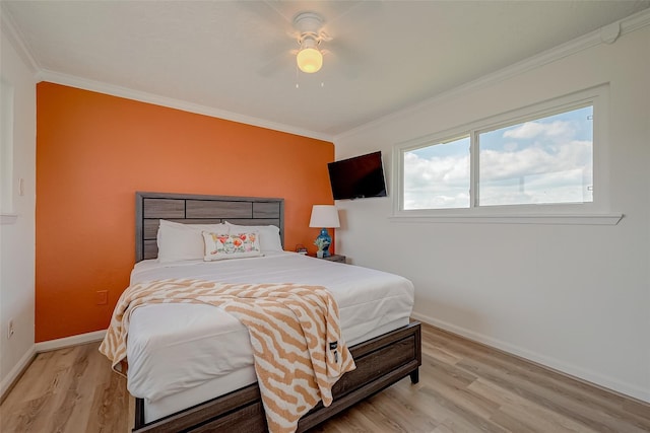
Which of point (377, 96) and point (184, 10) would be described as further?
point (377, 96)

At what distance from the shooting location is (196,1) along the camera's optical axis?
5.39 ft

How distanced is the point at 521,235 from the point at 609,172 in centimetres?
70

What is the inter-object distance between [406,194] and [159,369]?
9.88ft

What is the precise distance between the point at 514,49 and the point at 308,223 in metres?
2.98

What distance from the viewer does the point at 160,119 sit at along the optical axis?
117 inches

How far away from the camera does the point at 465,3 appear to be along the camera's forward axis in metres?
1.67

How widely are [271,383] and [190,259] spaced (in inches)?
69.9

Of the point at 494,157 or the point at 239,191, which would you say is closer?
the point at 494,157

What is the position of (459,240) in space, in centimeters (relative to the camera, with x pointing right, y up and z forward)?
(135, -24, 277)

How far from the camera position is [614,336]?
1.88 meters

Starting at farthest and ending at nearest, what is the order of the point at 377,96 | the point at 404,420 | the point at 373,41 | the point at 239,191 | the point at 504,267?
the point at 239,191
the point at 377,96
the point at 504,267
the point at 373,41
the point at 404,420

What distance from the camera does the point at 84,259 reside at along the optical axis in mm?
2574

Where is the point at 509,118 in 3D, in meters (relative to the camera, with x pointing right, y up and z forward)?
(1.63, 0.87, 2.45)

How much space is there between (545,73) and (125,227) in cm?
399

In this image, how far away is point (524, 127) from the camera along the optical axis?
2406mm

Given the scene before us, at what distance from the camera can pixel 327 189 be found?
4.37 meters

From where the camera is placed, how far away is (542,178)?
2273mm

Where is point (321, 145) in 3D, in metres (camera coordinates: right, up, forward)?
(-0.06, 1.10, 4.29)

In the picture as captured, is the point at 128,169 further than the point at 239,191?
No

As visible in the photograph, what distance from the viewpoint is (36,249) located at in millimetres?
2371

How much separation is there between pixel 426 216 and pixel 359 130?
5.39 feet

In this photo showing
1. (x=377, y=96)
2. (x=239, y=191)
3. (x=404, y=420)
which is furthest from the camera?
(x=239, y=191)
